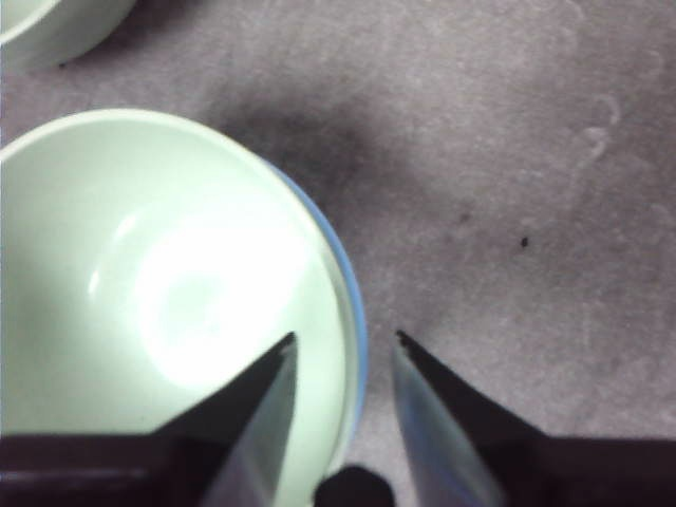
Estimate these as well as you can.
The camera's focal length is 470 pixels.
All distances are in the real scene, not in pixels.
distance from the spot at (375, 279) to the spot at (444, 438) is roughly 4.2 inches
The vector from the spot at (405, 161) to the spot at (583, 51) has a length of 3.1 inches.
The picture puts the spot at (400, 246) at a depth of 7.6 inches.
The picture puts the spot at (444, 438) at a depth of 3.6 inches.
